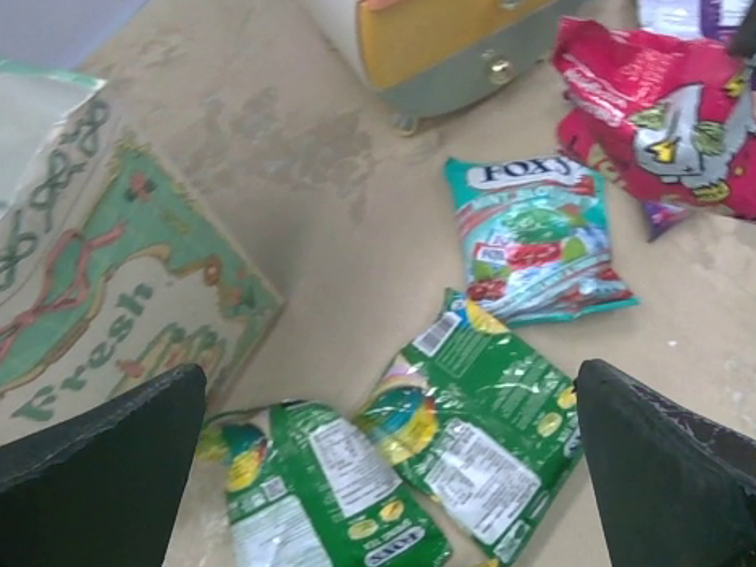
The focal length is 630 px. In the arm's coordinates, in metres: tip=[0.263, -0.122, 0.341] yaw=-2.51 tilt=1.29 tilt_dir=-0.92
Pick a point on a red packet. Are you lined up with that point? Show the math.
Red packet: pixel (661, 120)
Spot straight below the gripper: (431, 511)
Gap right in the picture ≈ 0.074 m
Gap up in the picture ≈ 0.070 m
Picture right, in the arm's axes = (cos(yaw), sin(yaw)) = (cos(-2.51), sin(-2.51)) = (-0.807, -0.590)
Picture up, in the arm's axes = (-sin(yaw), cos(yaw)) = (0.590, -0.807)
Move = gap right · picture right + gap up · picture up = 0.074 · (-0.807, -0.590) + 0.070 · (0.590, -0.807) = (-0.018, -0.100) m
New position = tip + move = (0.263, -0.122) + (-0.018, -0.100) = (0.245, -0.222) m
Length of the move = √((-0.018)² + (-0.100)²) = 0.102 m
Lined up (within 0.02 m)? 0.102 ≥ 0.02, so no
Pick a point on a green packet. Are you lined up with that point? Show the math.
Green packet: pixel (320, 508)
Spot straight below the gripper: (431, 511)
Gap right in the picture ≈ -0.071 m
Gap up in the picture ≈ -0.002 m
Picture right, in the arm's axes = (cos(yaw), sin(yaw)) = (cos(-2.51), sin(-2.51)) = (-0.807, -0.590)
Picture up, in the arm's axes = (-sin(yaw), cos(yaw)) = (0.590, -0.807)
Move = gap right · picture right + gap up · picture up = -0.071 · (-0.807, -0.590) + (-0.002) · (0.590, -0.807) = (0.056, 0.044) m
New position = tip + move = (0.263, -0.122) + (0.056, 0.044) = (0.319, -0.078) m
Length of the move = √(0.056² + 0.044²) = 0.071 m
Lined up (within 0.02 m)? 0.071 ≥ 0.02, so no
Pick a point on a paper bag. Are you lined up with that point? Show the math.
Paper bag: pixel (104, 281)
Spot straight below the gripper: (431, 511)
Gap right in the picture ≈ -0.149 m
Gap up in the picture ≈ 0.084 m
Picture right, in the arm's axes = (cos(yaw), sin(yaw)) = (cos(-2.51), sin(-2.51)) = (-0.807, -0.590)
Picture up, in the arm's axes = (-sin(yaw), cos(yaw)) = (0.590, -0.807)
Move = gap right · picture right + gap up · picture up = -0.149 · (-0.807, -0.590) + 0.084 · (0.590, -0.807) = (0.170, 0.020) m
New position = tip + move = (0.263, -0.122) + (0.170, 0.020) = (0.433, -0.102) m
Length of the move = √(0.170² + 0.020²) = 0.171 m
Lined up (within 0.02 m)? 0.171 ≥ 0.02, so no
